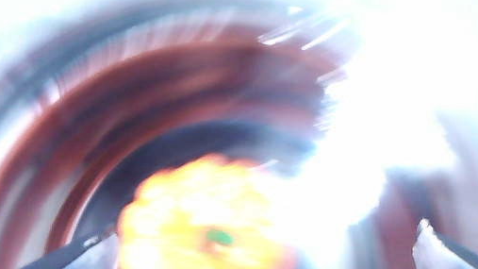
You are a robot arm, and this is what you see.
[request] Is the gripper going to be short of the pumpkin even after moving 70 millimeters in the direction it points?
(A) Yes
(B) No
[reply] B
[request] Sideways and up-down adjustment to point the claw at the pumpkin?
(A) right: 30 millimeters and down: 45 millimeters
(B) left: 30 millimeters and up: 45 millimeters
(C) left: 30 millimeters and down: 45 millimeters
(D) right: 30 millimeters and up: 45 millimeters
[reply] C
